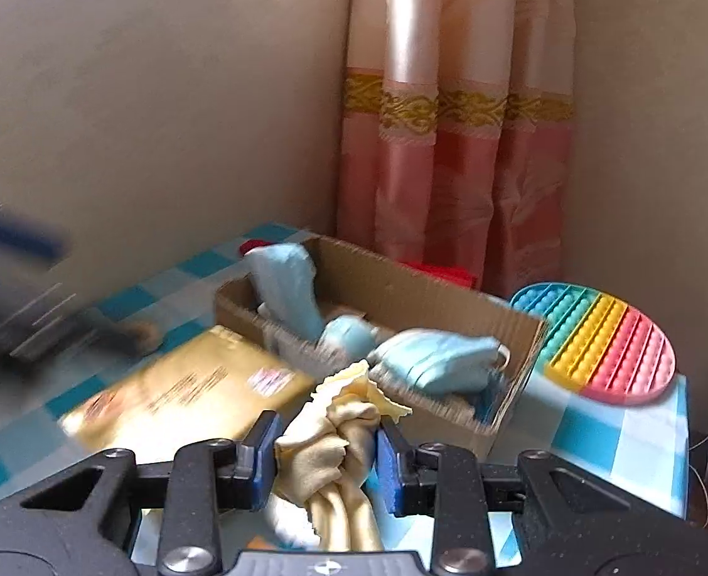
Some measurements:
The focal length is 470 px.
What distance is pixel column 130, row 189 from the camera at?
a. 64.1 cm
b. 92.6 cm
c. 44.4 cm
c

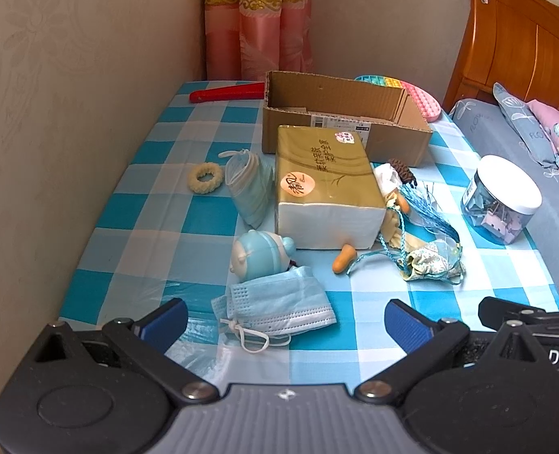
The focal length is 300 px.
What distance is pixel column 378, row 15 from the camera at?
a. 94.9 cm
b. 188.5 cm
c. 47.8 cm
a

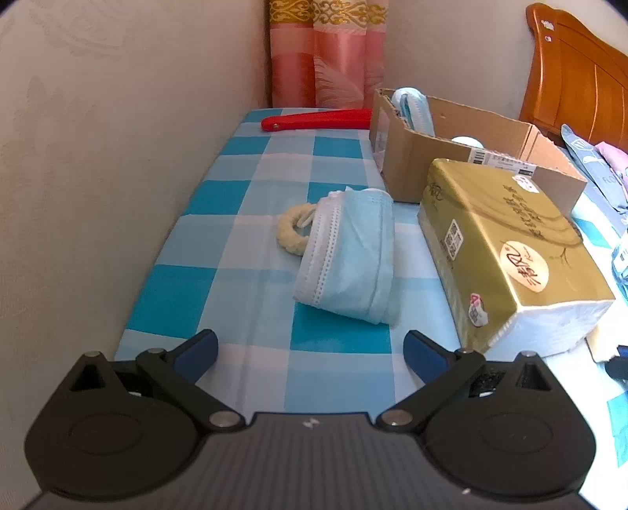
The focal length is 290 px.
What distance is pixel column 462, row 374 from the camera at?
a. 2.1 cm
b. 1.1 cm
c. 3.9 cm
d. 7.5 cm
d

